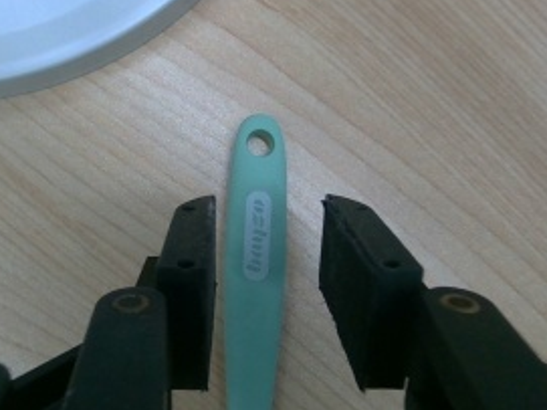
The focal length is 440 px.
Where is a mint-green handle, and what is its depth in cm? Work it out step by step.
Pixel: (257, 223)
Endpoints: (225, 280), (283, 280)
Apparent size = 283 - 225 = 58 px
Actual size: about 1.7 cm
Distance from the camera = focal length * actual size / apparent size = 440 * 1.7 / 58 = 12.9 cm
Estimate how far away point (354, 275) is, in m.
0.082
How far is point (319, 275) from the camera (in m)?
0.125
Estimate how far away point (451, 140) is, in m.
0.136
